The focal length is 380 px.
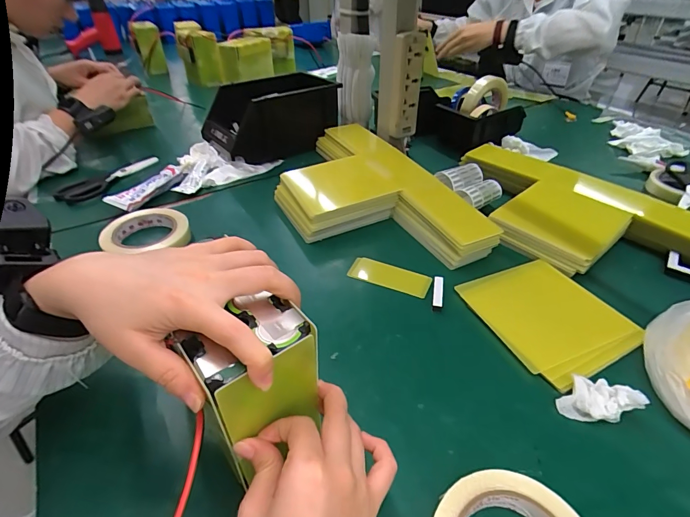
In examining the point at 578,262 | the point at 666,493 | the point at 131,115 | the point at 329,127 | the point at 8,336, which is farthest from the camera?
the point at 131,115

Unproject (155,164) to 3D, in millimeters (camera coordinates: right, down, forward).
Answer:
(-362, -180, 734)

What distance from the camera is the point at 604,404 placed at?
342mm

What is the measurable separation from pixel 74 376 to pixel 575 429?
1.374 ft

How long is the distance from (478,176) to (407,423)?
427mm

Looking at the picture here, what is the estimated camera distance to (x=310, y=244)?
554 millimetres

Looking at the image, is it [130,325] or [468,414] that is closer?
[130,325]

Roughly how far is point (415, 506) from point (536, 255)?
0.351 meters

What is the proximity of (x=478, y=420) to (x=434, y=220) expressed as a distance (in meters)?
0.271

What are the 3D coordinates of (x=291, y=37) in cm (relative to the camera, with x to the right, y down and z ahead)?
(-14.6, -60.1, 104.7)

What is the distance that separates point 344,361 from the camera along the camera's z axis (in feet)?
1.311

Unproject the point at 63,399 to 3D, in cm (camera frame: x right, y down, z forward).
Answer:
(-25.6, 12.9, 35.0)

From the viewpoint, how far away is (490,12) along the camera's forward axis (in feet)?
4.213

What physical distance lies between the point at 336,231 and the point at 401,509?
362mm

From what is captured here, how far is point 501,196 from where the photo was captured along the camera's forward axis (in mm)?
622

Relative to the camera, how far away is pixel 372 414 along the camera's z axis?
1.160 ft

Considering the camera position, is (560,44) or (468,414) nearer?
(468,414)

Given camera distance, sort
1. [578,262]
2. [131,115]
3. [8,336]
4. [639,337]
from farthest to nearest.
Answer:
[131,115]
[578,262]
[639,337]
[8,336]

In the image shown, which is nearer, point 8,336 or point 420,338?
point 8,336

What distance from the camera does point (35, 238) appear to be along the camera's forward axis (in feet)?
0.831

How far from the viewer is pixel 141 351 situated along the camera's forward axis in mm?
222

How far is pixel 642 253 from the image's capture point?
542 mm

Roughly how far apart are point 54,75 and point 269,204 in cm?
63.2
